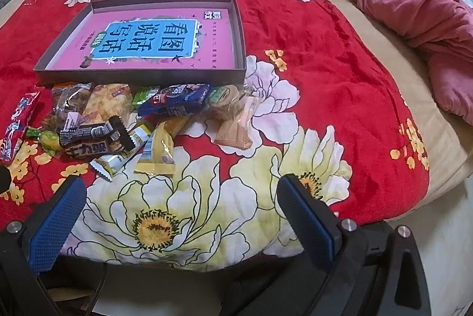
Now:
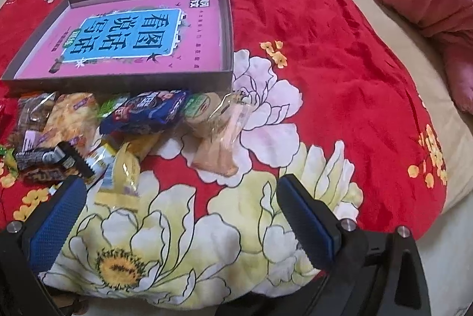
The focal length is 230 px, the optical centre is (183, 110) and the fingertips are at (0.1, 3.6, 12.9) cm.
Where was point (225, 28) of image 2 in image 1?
[235, 37]
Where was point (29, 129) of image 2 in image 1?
[70, 111]
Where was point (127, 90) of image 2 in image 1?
[156, 84]
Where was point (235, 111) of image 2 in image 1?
[248, 101]
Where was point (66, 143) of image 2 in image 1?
[115, 118]
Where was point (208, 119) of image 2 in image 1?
[230, 103]
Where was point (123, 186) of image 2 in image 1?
[161, 155]
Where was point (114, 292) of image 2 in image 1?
[147, 253]
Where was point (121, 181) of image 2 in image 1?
[160, 152]
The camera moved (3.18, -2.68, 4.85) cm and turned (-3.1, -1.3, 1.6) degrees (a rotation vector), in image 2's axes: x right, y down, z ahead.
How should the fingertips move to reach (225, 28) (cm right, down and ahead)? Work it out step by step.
Match in image 1: (235, 37)
Lens distortion: too large to triangulate
Estimated depth ≈ 27.6 cm
Right of the camera ≈ 5.3 cm
Down from the camera ≈ -10.4 cm
From the fingertips = (right, down, depth) − fingertips = (5.3, -10.4, 27.6) − (0.1, 3.6, 12.9) = (5.2, -14.0, 14.7) cm
Between the fingers? no
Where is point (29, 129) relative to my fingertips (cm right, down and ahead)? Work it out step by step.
Match in image 1: (70, 111)
Lens distortion: too large to triangulate
Estimated depth ≈ 21.0 cm
Right of the camera ≈ -16.8 cm
Down from the camera ≈ 2.0 cm
From the fingertips = (right, down, depth) − fingertips = (-16.8, 2.0, 21.0) − (0.1, 3.6, 12.9) = (-16.9, -1.6, 8.1) cm
Between the fingers? no
